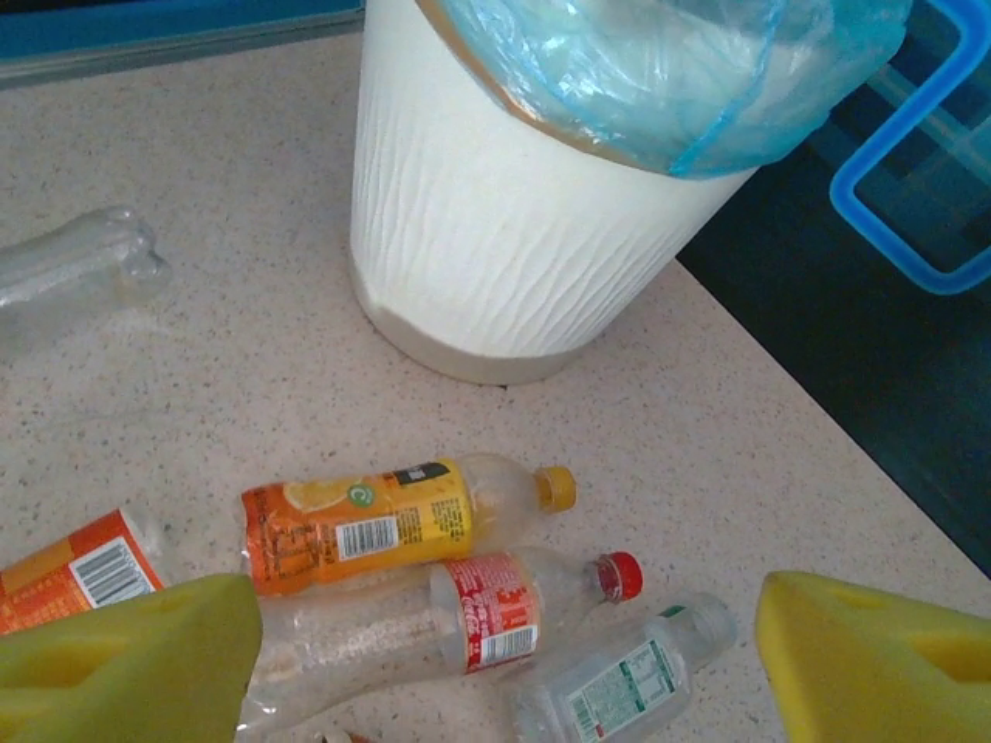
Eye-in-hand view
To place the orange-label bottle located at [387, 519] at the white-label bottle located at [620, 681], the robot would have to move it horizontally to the right in the image.
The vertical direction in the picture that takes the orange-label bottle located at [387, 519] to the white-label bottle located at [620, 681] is down.
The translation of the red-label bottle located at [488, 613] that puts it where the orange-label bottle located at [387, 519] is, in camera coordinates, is 6 cm to the left, 5 cm up and 1 cm forward.
